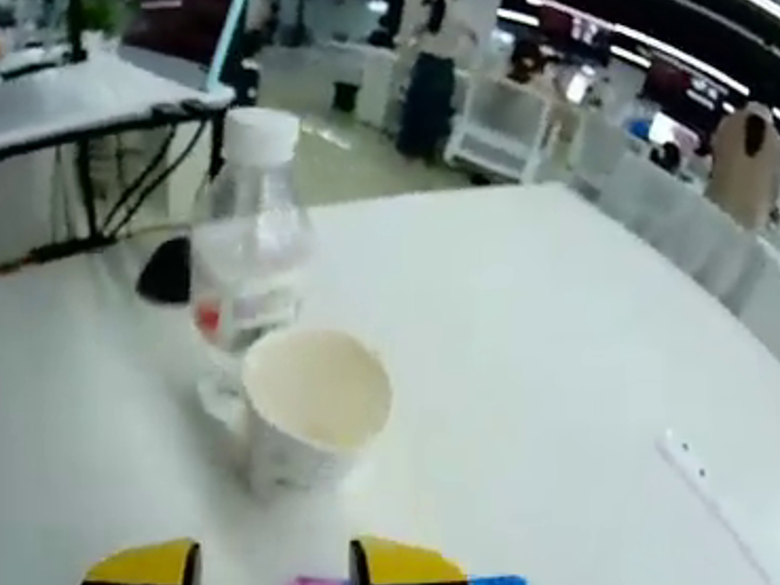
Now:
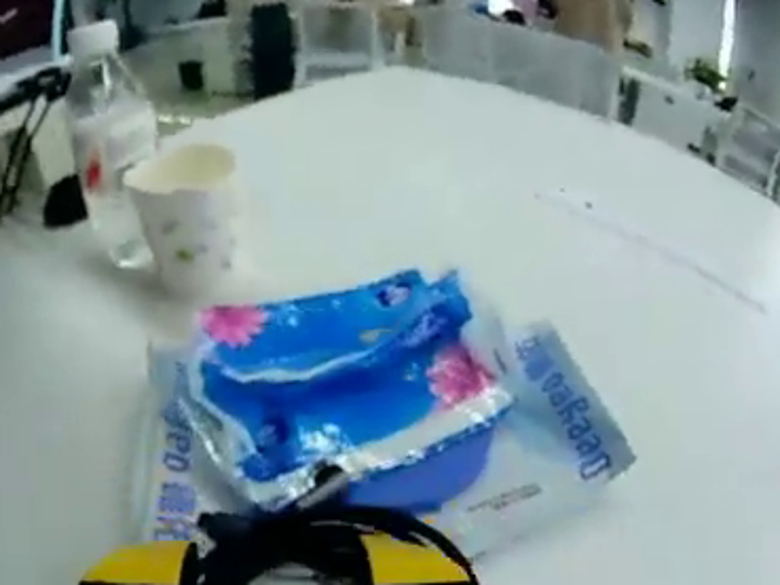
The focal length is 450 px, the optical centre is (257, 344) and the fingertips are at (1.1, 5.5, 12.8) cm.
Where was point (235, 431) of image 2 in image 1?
out of view
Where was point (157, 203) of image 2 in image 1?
[273, 436]
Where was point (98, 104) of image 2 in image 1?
[238, 237]
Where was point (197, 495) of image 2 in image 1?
out of view
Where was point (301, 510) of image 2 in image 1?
out of view
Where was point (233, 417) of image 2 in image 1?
out of view
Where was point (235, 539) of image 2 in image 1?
out of view
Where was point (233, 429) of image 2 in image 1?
out of view
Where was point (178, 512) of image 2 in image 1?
out of view
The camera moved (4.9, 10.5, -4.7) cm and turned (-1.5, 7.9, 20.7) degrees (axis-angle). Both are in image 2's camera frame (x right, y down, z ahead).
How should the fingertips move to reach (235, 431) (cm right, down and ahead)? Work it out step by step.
Match in image 1: out of view, so can't triangulate
Depth by eye ≈ 17.1 cm
Right of the camera = (x - centre x) × depth / focal length = (235 - 257) × 17.1 / 450 = -0.8 cm
Down from the camera = (y - centre y) × depth / focal length = (431 - 344) × 17.1 / 450 = 3.3 cm
Offset = (right, down, depth) - fingertips = (-0.8, 3.3, 17.1) - (1.1, 5.5, 12.8) = (-1.9, -2.2, 4.3) cm
Between the fingers? no
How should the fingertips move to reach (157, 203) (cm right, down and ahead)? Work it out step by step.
Match in image 1: (273, 436)
Lens distortion: small
With the camera's turn undone = (273, 436) rotated by (1.5, -7.9, -20.7) degrees = (242, 424)
Parallax in y = 424 - 203 = 221 px
Pixels from centre = 424 - 344 = 80 px
Depth = (focal length × move down - pixels from centre × move ahead) / parallax = (450 × 10.5 - 80 × (-4.7)) / 221 = (4725 - (-376)) / 221 = 5101 / 221 = 23.1 cm
Right of the camera ≈ -5.4 cm
Down from the camera ≈ -7.6 cm
Offset = (right, down, depth) - fingertips = (-5.4, -7.6, 23.1) - (1.1, 5.5, 12.8) = (-6.5, -13.1, 10.3) cm
Between the fingers? no
